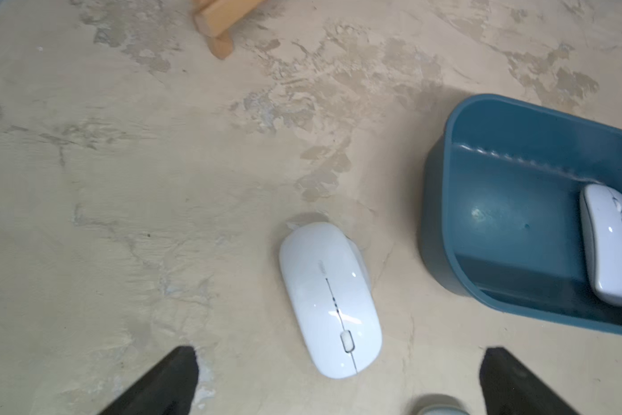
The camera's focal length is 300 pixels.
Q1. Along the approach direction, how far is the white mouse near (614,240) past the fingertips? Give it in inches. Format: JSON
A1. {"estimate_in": 6.5}

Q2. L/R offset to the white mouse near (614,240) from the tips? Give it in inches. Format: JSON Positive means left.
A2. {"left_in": -9.9}

